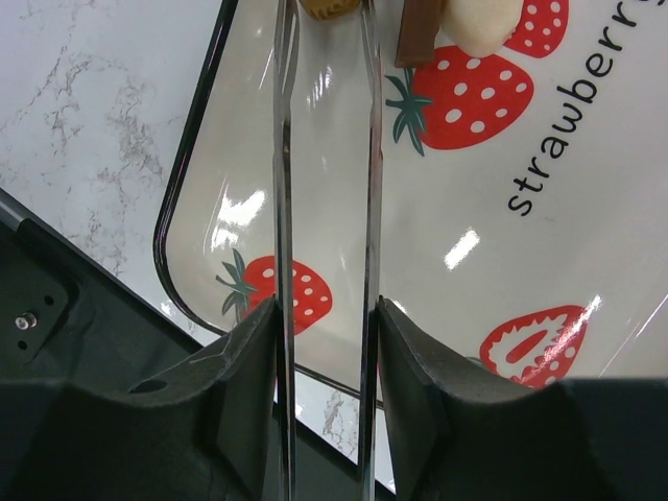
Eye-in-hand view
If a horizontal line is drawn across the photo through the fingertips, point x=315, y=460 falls below it.
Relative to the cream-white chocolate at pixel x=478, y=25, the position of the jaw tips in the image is lower.
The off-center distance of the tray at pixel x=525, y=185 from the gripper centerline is 9.5 cm to the right.
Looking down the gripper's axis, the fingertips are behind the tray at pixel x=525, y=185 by 6.8 cm.
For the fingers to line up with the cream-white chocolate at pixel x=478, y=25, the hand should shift 6.3 cm to the right.
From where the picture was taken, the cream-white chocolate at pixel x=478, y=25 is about 16.7 cm away.
